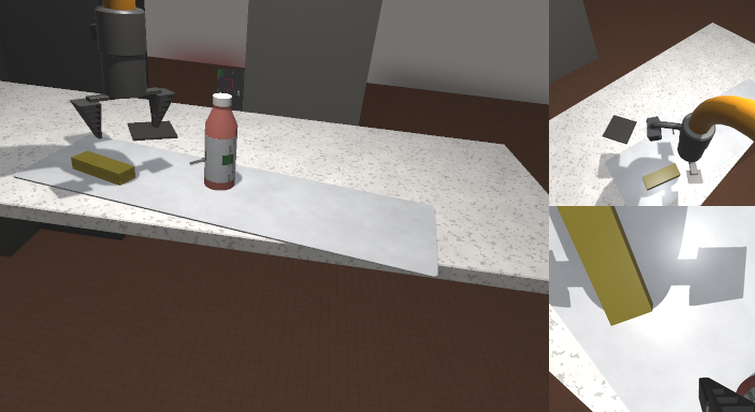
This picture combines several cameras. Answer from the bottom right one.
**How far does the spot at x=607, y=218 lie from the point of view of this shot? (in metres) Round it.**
About 0.18 metres.

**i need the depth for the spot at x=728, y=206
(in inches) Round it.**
Looks like 8 inches.

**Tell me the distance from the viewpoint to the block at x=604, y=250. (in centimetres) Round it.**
19 centimetres.

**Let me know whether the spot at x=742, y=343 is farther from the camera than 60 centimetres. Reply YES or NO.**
NO.

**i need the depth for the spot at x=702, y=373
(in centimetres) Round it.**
It's roughly 24 centimetres from the lens.

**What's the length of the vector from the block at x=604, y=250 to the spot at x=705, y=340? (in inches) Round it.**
Just about 5 inches.

